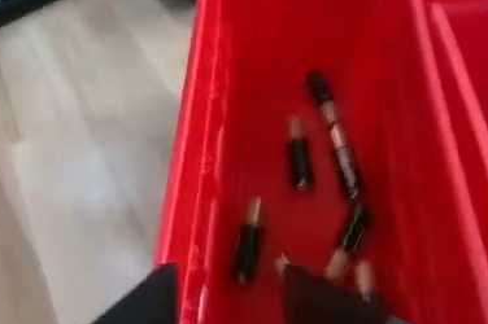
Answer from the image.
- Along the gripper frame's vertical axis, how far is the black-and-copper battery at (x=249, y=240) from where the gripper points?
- 1.8 inches down
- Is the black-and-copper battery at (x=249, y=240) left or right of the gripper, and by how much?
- 0.7 inches to the right
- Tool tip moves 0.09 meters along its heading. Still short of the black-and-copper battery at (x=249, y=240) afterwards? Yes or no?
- yes
